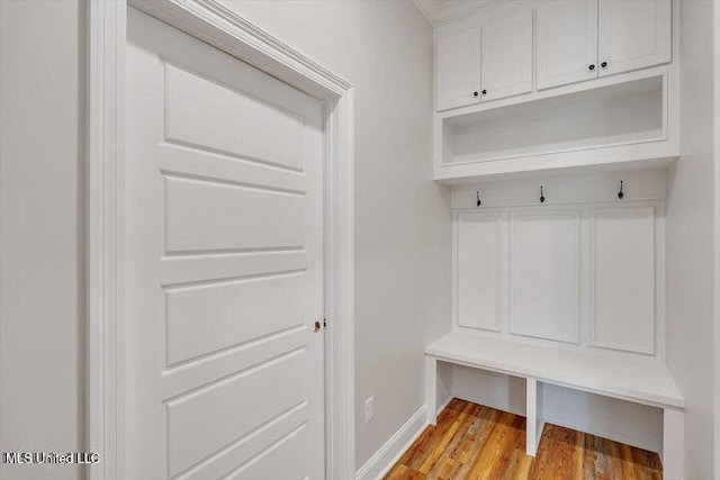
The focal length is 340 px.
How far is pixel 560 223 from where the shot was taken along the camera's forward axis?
7.76 feet

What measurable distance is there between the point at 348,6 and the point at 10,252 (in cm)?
163

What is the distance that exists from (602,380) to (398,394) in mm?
1134

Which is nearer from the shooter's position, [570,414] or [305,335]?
[305,335]

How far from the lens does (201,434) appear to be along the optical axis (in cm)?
115

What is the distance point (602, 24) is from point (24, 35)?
2499mm

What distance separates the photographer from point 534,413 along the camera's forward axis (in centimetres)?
206

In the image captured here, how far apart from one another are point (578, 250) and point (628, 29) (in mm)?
1282

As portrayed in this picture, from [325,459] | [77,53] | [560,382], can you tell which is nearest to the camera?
[77,53]

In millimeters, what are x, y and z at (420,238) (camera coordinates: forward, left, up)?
(2289, -401, 7)

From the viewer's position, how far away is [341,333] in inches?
63.8

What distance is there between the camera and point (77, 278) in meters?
0.79

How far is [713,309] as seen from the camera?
1.28 metres

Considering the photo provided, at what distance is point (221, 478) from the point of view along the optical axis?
3.96ft

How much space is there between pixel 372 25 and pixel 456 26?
2.82 ft

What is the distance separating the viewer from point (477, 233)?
8.73ft

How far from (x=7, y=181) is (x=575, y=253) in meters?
2.72

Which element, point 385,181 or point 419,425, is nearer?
point 385,181

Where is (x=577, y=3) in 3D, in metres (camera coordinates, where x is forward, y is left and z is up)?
(1.97, -1.25, 1.36)

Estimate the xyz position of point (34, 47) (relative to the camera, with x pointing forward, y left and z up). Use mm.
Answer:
(738, 700, 413)

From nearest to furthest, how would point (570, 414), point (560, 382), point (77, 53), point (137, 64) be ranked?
point (77, 53) → point (137, 64) → point (560, 382) → point (570, 414)

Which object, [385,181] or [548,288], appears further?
[548,288]

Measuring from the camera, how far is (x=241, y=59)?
1243mm
